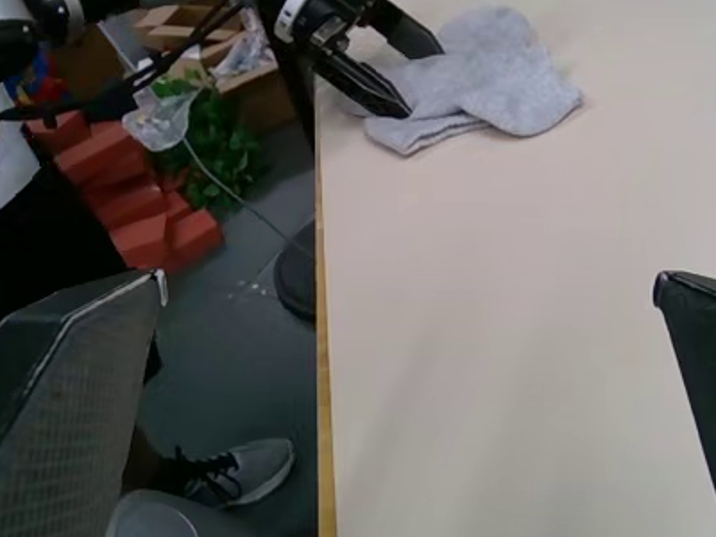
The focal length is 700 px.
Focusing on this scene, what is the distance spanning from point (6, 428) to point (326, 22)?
0.42m

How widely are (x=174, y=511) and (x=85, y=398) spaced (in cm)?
38.1

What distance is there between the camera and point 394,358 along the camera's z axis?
30.9cm

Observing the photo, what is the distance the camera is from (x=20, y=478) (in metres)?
0.06

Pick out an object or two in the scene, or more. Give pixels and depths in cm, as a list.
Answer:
- socks [484,79]: 46.6 cm

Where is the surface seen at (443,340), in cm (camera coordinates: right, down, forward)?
(3.7, 3.1, 30.8)

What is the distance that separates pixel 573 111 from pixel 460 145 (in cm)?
7.0

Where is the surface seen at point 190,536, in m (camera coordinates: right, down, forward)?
(-0.096, 0.154, 0.417)

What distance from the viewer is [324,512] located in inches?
10.26

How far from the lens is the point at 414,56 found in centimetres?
51.7

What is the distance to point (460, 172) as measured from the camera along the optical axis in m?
0.40

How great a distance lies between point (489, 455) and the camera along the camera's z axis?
254 mm

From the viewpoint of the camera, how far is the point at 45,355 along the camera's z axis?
0.07 metres

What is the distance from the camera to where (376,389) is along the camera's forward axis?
11.74 inches

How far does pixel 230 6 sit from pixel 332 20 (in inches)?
3.70
